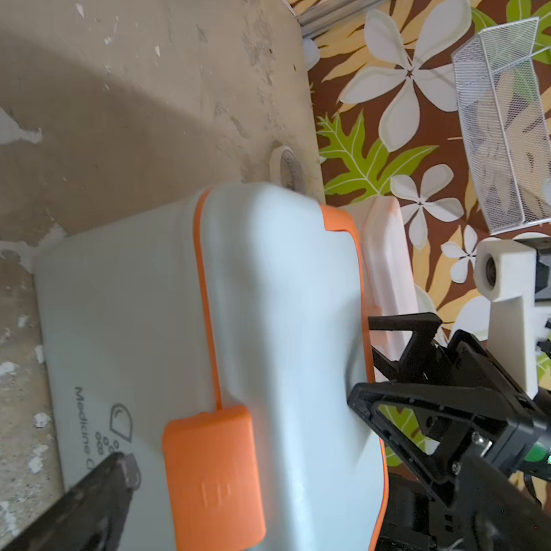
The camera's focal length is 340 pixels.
Prompt: How far in the gripper's pointing direction does the orange latch at pixel (x=213, y=485) lie beyond the fingertips in inches? Return JSON.
Response: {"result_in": 0.6}

Prompt: Need to align with the orange latch at pixel (x=213, y=485): what's my horizontal and vertical correction in inches? Return JSON. Count left and down as positive.
Response: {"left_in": 1.1, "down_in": 1.1}

